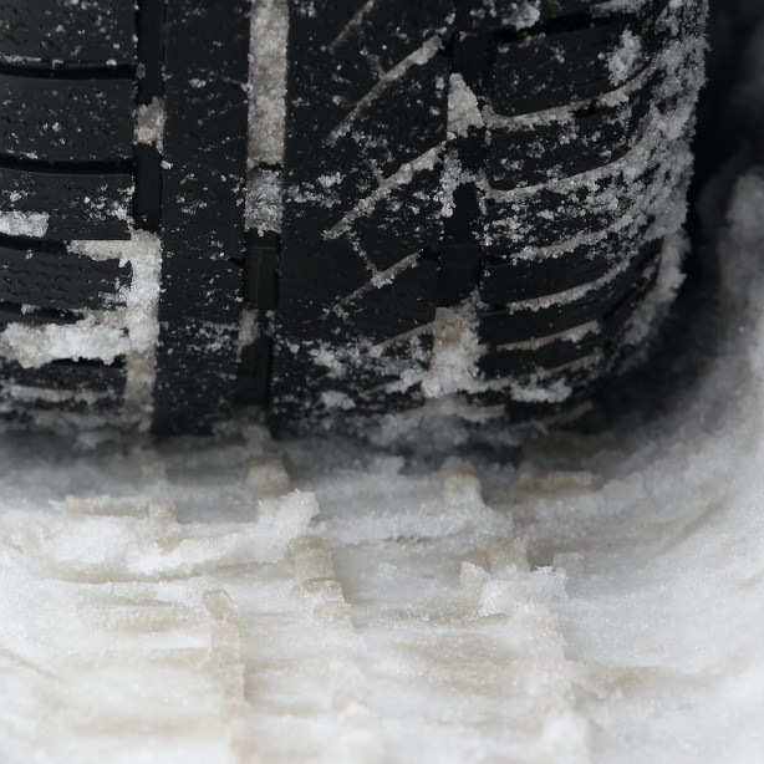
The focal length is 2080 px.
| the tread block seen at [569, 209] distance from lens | 51.4 cm |
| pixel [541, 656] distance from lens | 49.6 cm |
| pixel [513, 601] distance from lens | 51.8 cm |
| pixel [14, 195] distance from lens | 50.9 cm |
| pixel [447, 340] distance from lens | 53.5 cm |
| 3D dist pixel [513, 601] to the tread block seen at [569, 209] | 9.8 cm |
